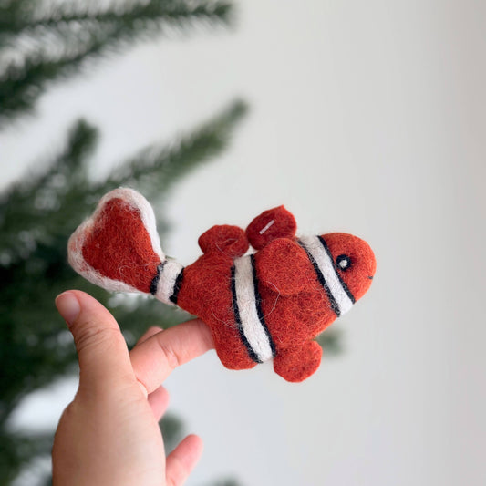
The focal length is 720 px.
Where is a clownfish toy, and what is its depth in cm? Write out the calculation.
Location: (232, 278)
Opposite edges: (71, 237), (347, 308)
Apparent size = sqrt((347 - 71)^2 + (308 - 237)^2) = 285 px
Actual size ≈ 11.6 cm
Distance from the camera = focal length * actual size / apparent size = 720 * 11.6 / 285 = 29.3 cm
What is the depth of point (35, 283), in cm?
33.1
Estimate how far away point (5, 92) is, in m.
0.297
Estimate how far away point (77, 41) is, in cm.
31.9
